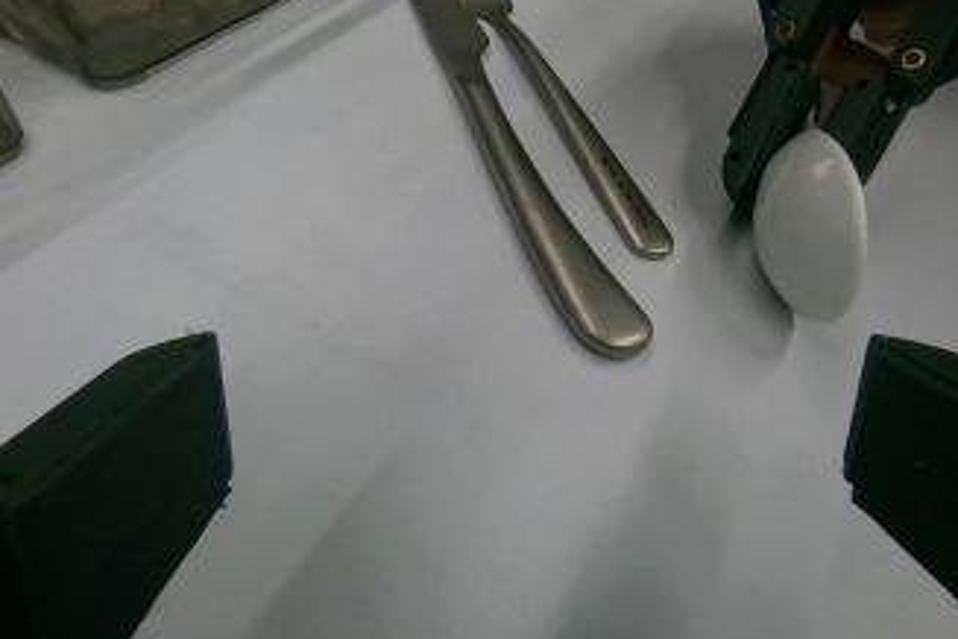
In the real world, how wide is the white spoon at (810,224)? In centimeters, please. ~2.6 centimeters
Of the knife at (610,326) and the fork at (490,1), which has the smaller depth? The knife
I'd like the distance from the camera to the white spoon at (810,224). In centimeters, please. ~14.9 centimeters
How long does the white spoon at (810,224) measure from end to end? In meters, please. ~0.047 meters
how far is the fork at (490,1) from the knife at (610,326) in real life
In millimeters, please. ~165 millimeters
